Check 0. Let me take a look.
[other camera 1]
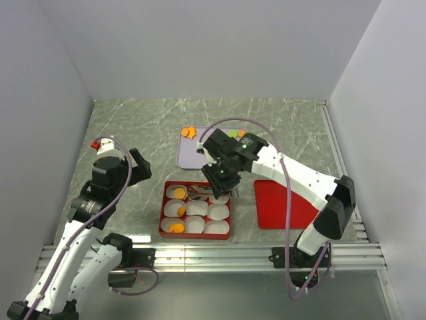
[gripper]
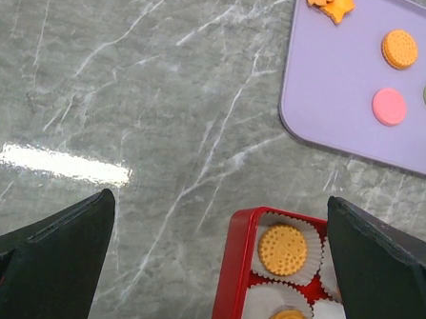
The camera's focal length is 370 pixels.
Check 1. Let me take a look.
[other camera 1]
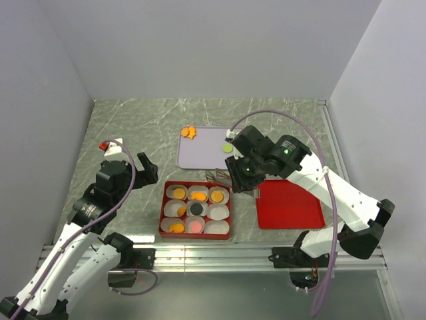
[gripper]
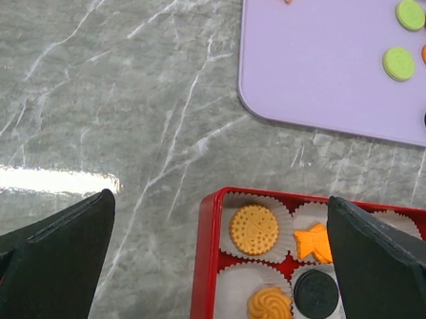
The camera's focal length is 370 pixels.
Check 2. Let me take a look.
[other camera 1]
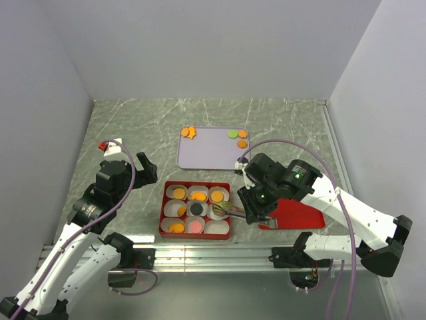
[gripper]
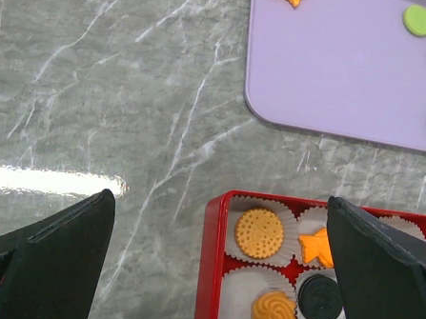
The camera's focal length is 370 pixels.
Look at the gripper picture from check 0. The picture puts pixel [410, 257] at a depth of 8.3 centimetres.
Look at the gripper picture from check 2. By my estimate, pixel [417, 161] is 44.1 centimetres from the camera.
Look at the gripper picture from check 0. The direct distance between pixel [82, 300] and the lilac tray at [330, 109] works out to 35.0 centimetres.
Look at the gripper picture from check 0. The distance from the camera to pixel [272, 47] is 40.6 centimetres.
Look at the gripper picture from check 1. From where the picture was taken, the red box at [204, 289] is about 30.2 centimetres away.
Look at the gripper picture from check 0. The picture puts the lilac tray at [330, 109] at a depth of 40.9 centimetres.
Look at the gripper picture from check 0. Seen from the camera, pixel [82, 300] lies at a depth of 12.2 centimetres.
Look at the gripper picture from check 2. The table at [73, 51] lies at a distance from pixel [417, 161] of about 40.4 centimetres.
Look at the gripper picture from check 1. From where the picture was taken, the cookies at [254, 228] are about 35.4 centimetres away.
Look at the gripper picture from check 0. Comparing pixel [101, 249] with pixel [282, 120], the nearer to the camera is pixel [101, 249].
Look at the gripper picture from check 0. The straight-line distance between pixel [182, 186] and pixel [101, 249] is 21.4 centimetres.
